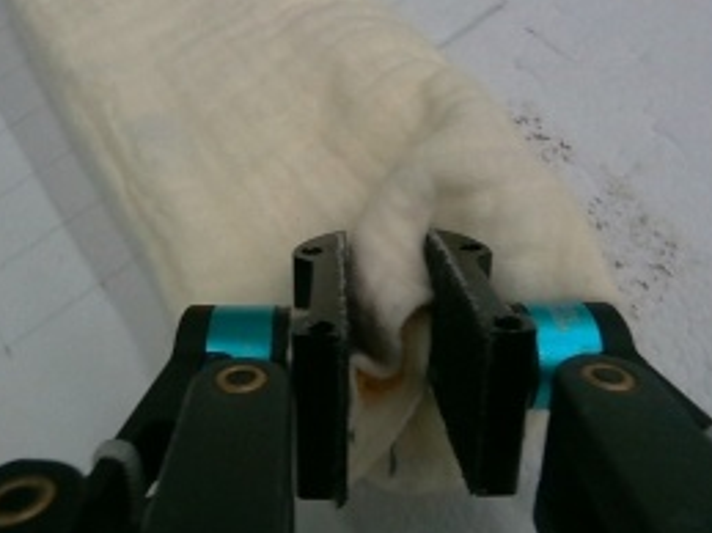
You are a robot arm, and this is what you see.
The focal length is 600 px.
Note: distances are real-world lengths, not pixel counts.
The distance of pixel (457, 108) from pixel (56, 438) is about ten centimetres.
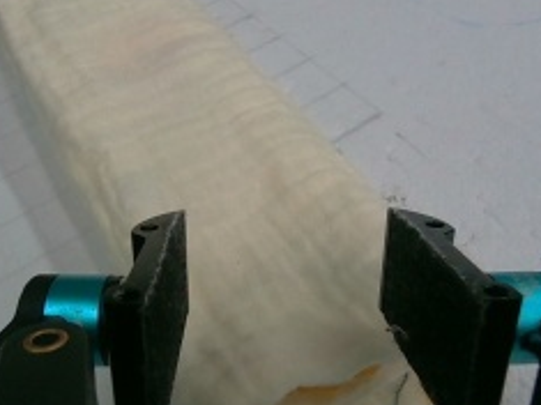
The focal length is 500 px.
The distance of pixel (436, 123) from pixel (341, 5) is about eight centimetres.
